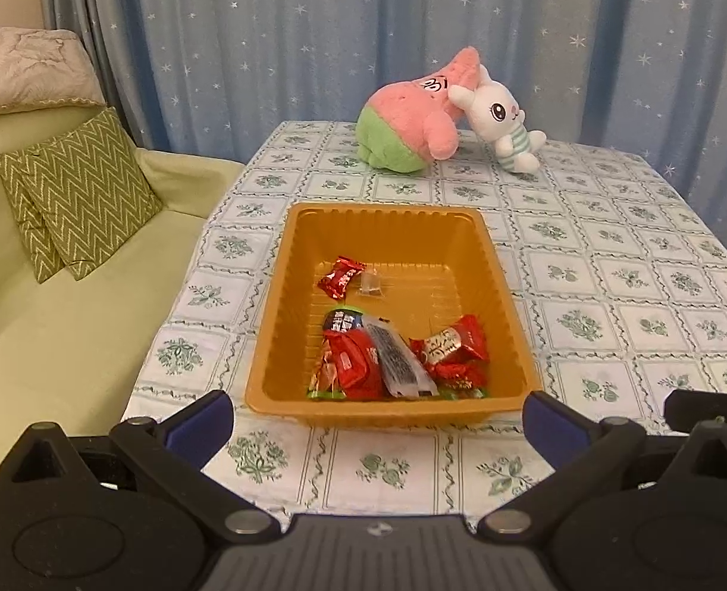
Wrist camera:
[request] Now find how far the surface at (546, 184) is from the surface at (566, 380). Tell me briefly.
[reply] Close to 40.7cm.
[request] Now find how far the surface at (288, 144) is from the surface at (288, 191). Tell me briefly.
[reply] Close to 18.4cm.
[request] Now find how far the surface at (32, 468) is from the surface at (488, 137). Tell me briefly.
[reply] Close to 70.0cm.
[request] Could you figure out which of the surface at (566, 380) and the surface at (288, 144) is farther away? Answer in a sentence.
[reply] That's the surface at (288, 144).
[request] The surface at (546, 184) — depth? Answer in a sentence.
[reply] It's about 67.6cm away.
